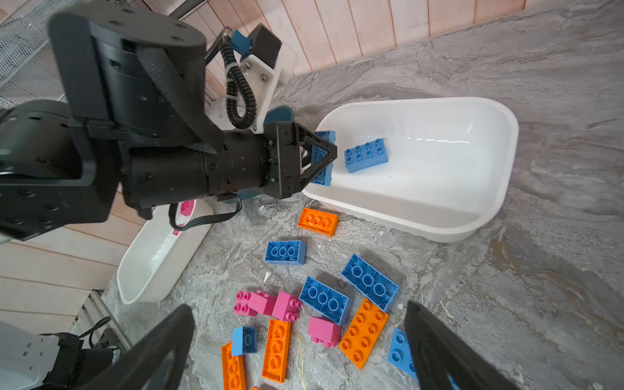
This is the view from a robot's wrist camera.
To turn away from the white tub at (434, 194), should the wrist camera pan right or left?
left
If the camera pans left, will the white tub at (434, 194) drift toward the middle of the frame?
no
